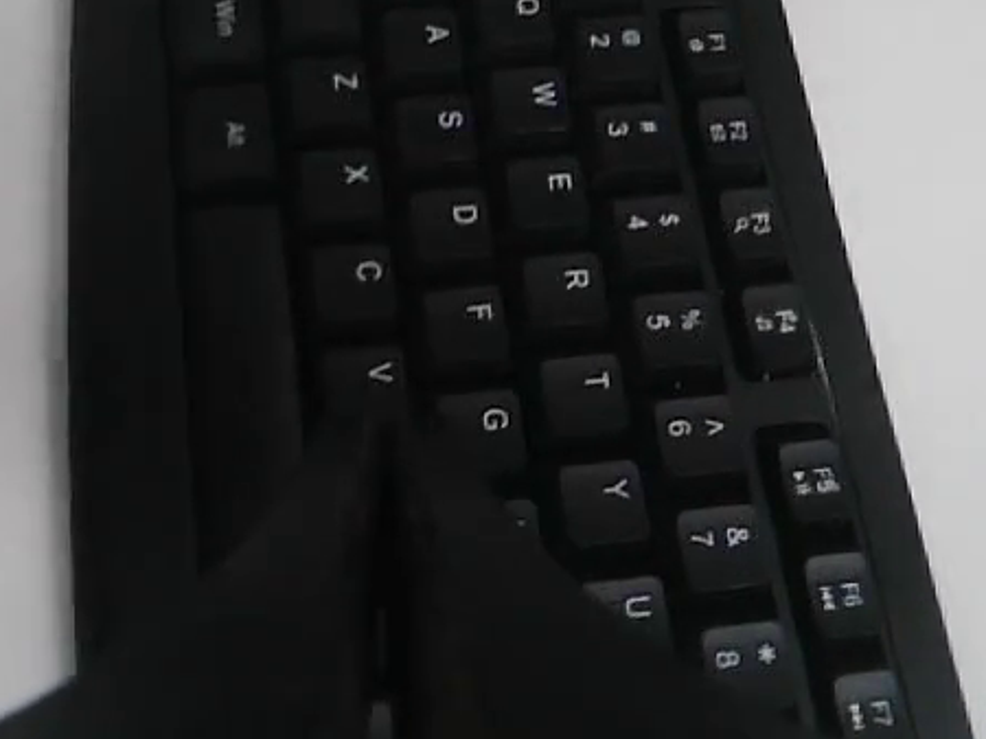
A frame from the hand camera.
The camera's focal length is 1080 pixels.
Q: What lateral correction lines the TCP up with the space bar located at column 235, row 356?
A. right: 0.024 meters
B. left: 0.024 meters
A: B. left: 0.024 meters
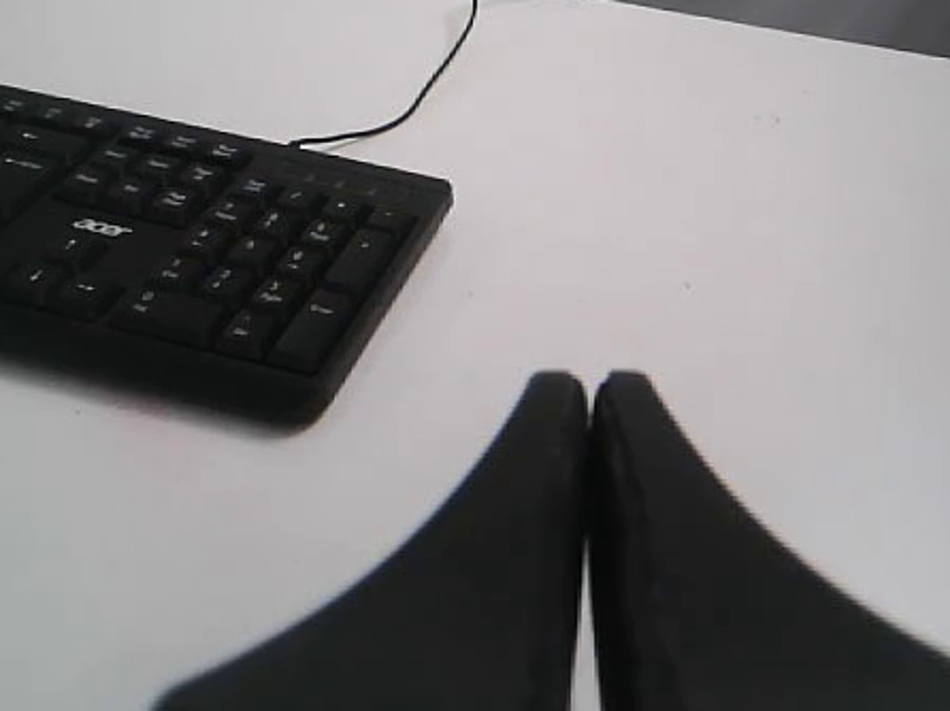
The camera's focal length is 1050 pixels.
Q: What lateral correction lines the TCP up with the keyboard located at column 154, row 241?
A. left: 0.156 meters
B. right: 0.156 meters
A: A. left: 0.156 meters
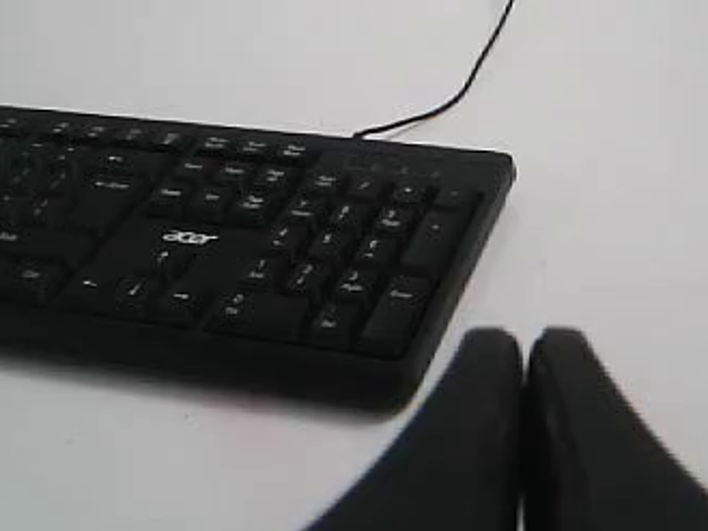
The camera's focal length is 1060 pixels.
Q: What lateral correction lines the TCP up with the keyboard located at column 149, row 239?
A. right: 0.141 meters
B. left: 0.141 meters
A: B. left: 0.141 meters
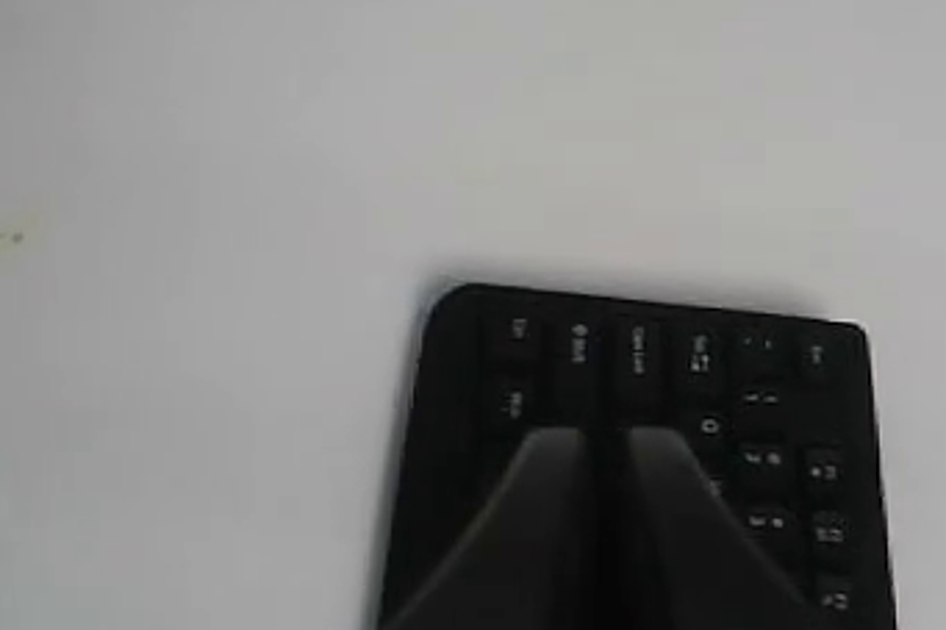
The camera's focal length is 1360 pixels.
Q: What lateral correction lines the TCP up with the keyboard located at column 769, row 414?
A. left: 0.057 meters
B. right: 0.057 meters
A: B. right: 0.057 meters
